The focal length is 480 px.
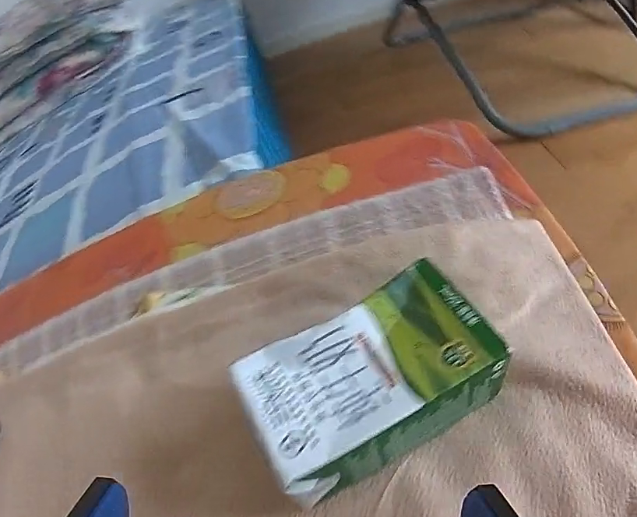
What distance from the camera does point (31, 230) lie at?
0.604 m

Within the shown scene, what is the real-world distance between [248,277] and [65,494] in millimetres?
183

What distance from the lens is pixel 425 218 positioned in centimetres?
30.7

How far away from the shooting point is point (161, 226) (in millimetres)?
432

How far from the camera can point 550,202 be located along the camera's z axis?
2.408 ft

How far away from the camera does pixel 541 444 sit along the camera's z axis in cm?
18.8

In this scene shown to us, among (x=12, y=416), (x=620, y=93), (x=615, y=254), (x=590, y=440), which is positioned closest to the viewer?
(x=590, y=440)

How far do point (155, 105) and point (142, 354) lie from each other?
56.5cm

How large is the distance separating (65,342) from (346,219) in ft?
0.755

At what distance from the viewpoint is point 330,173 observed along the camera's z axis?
1.359ft

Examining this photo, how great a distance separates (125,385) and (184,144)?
1.222ft

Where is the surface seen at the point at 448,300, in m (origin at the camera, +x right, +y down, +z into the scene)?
(0.058, 0.017, 0.208)

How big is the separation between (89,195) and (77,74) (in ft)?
2.274

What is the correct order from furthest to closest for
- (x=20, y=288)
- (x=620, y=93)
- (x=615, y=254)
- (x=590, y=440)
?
(x=620, y=93) → (x=615, y=254) → (x=20, y=288) → (x=590, y=440)

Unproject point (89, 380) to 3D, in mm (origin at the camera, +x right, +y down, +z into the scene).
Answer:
(-156, 78, 293)

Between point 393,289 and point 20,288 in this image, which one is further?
point 20,288

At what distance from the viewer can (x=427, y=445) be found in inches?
7.95

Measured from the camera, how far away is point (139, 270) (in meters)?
0.393

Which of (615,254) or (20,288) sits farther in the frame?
(615,254)

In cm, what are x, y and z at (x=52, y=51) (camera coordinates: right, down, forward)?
(-64.3, -55.6, 99.9)

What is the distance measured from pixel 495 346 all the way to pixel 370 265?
4.28 inches

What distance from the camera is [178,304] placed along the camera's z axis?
0.314 meters

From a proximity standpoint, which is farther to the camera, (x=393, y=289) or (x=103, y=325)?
(x=103, y=325)
